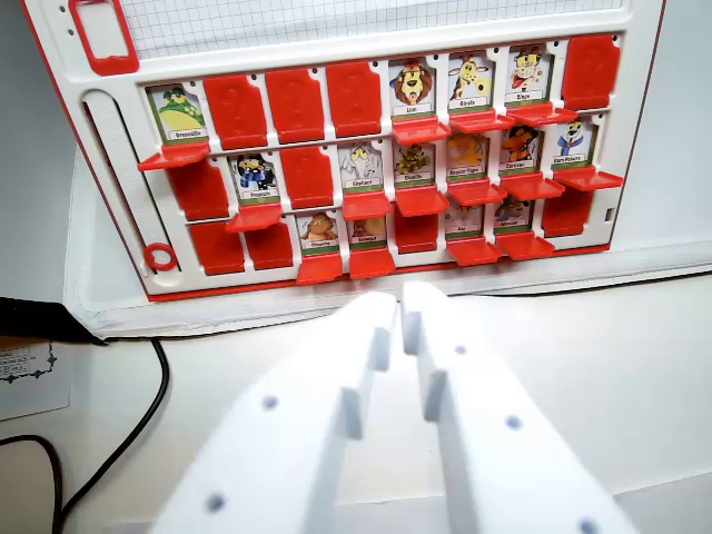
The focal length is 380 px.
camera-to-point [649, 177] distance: 28 cm.
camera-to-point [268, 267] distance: 26 cm.
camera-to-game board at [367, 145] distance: 23 cm.
